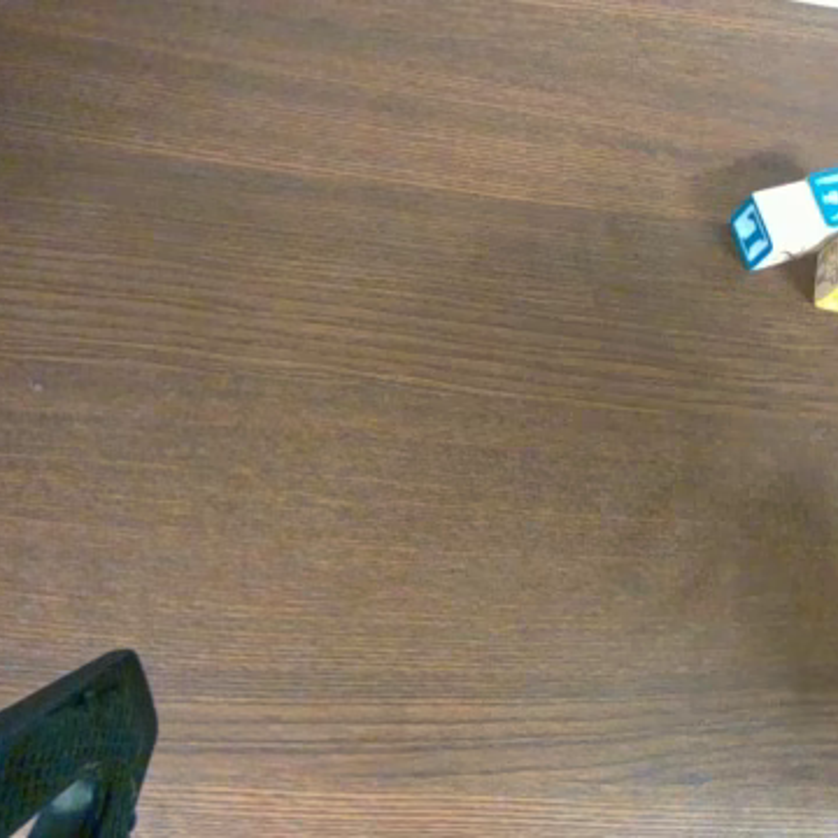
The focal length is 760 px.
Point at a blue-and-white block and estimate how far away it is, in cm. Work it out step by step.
Position in the image: (797, 212)
Edge pixels: (793, 185), (814, 249)
Size in pixels = sqrt((814 - 793)^2 + (249 - 185)^2) = 67 px
Actual size ≈ 3.4 cm
Distance from the camera = focal length * actual size / size in pixels = 760 * 3.4 / 67 = 38.6 cm
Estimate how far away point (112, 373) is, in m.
0.340
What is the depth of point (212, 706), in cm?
31.6
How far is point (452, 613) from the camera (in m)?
0.338
